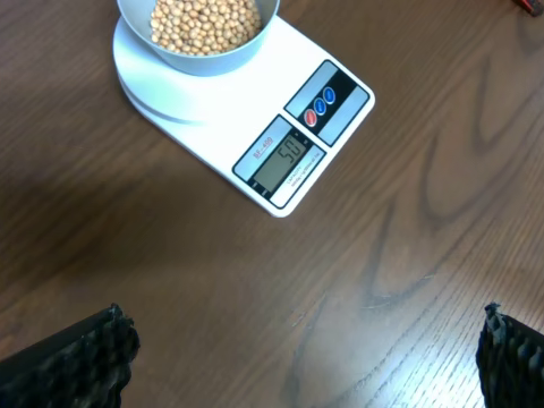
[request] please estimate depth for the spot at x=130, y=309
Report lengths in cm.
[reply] 31.2 cm
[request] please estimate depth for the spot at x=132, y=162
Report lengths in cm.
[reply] 33.9 cm
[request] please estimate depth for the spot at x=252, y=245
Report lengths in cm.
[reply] 32.5 cm
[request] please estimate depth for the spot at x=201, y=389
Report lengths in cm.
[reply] 29.9 cm
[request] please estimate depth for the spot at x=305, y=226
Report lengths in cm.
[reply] 33.0 cm
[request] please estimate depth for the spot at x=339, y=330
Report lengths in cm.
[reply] 31.2 cm
